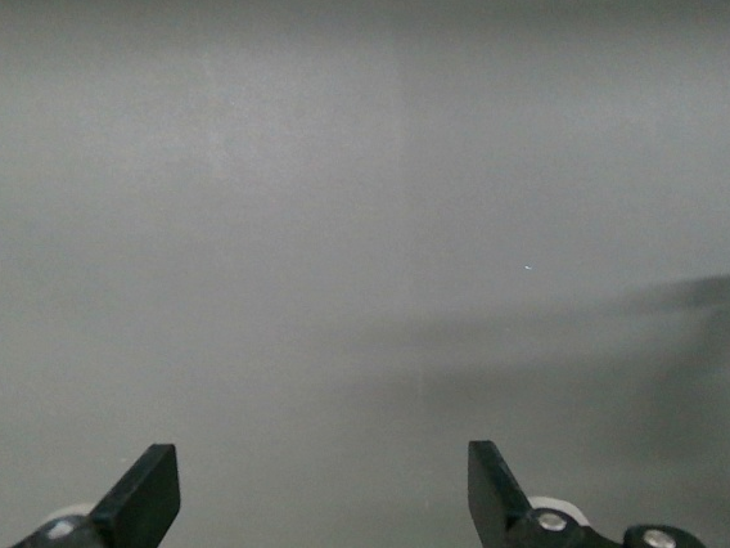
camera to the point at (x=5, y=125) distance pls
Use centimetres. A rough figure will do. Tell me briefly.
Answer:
About 55 centimetres from the camera.
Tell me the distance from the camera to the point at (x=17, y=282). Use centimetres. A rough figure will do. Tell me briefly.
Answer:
Depth: 57 centimetres.
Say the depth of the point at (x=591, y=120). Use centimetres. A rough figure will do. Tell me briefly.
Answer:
Approximately 57 centimetres.
